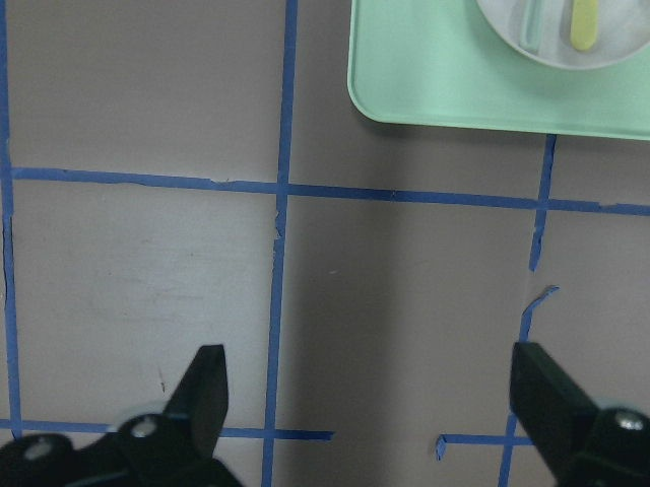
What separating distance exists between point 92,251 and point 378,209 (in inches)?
10.08

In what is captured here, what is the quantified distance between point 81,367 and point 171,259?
13.4 cm

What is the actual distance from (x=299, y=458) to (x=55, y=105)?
39.0 centimetres

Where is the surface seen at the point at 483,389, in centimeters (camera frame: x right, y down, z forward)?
(14.7, 14.4, 46.4)

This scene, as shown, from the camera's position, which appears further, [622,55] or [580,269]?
[580,269]

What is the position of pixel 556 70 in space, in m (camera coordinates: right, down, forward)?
(0.195, -0.150, 0.415)

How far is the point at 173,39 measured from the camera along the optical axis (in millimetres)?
395

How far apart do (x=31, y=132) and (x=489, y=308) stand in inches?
17.13

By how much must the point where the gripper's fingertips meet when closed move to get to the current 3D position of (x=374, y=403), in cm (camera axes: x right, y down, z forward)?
(2.8, 11.8, 30.1)

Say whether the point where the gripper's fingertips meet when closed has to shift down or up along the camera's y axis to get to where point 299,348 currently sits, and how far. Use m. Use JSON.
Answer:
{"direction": "down", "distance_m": 0.062}

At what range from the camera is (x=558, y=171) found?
43.2 centimetres

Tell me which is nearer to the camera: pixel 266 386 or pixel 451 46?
pixel 451 46

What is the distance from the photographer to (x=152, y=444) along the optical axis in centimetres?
9.3

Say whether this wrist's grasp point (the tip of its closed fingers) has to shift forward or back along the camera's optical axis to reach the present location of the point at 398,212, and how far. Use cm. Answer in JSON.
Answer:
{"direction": "forward", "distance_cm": 27.1}

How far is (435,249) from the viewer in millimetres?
438

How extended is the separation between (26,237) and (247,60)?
0.810 feet

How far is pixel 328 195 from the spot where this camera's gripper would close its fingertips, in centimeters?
27.7

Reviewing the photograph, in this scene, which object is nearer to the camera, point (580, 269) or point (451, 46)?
point (451, 46)

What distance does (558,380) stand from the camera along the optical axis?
118 millimetres

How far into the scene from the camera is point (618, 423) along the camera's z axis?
0.099 metres

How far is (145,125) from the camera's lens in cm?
40.5

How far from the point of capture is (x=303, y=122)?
0.412 m

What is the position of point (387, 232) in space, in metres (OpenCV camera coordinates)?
(0.049, -0.008, 0.433)

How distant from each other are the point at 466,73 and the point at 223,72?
20.8 cm

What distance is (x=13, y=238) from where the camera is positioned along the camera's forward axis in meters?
0.415
